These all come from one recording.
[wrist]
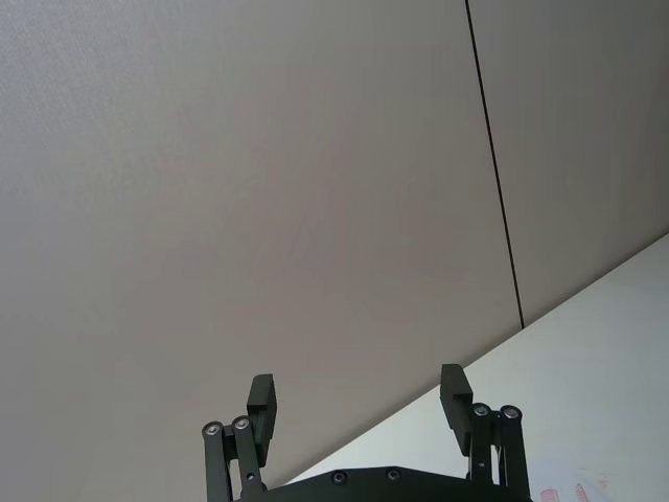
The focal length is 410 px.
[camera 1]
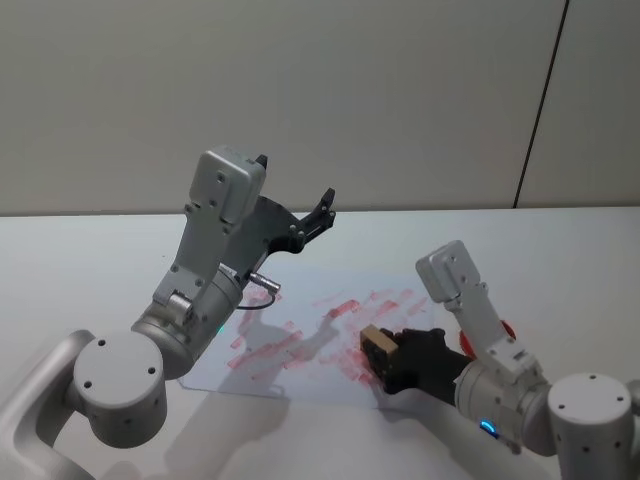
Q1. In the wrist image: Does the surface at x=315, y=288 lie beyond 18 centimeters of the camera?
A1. yes

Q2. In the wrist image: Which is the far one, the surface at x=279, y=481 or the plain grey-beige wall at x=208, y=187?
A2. Checking the surface at x=279, y=481 against the plain grey-beige wall at x=208, y=187, the farther from the camera turns out to be the surface at x=279, y=481.

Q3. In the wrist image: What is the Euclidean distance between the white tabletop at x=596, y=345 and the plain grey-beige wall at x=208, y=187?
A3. The estimated distance from the plain grey-beige wall at x=208, y=187 to the white tabletop at x=596, y=345 is 42.5 centimeters.

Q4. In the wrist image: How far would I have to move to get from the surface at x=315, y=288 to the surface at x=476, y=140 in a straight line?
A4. The surface at x=315, y=288 and the surface at x=476, y=140 are 23.3 centimeters apart.

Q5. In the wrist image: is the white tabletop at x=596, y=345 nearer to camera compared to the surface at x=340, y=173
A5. no

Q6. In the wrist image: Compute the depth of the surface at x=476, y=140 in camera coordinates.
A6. Seen from the camera, the surface at x=476, y=140 lies at a depth of 43.7 centimeters.

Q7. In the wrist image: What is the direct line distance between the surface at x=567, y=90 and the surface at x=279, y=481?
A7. The real-world distance between the surface at x=567, y=90 and the surface at x=279, y=481 is approximately 53.0 centimeters.

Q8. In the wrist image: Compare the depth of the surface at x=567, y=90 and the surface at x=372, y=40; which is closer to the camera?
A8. In the depth comparison of the surface at x=567, y=90 and the surface at x=372, y=40, the closer one is the surface at x=372, y=40.

